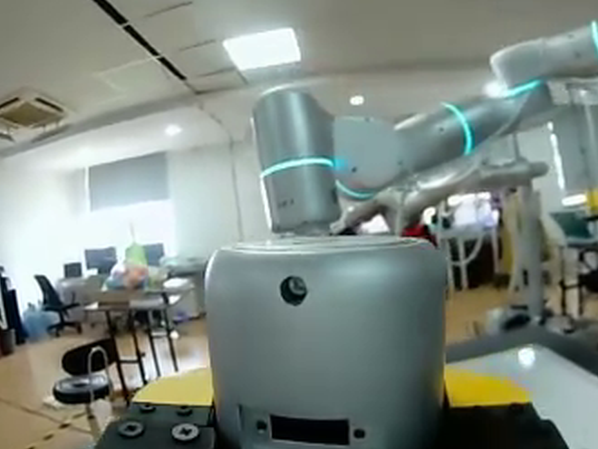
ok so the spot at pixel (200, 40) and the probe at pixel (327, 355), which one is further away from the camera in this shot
That's the spot at pixel (200, 40).

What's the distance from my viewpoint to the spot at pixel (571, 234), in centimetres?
The spot at pixel (571, 234) sits about 195.7 centimetres away.

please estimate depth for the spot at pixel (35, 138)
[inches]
Approximately 158.9 inches.

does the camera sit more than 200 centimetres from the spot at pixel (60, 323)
yes

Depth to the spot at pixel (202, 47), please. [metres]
Somewhere near 2.955 metres.

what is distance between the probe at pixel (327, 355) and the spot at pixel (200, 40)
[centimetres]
It's about 325.4 centimetres.

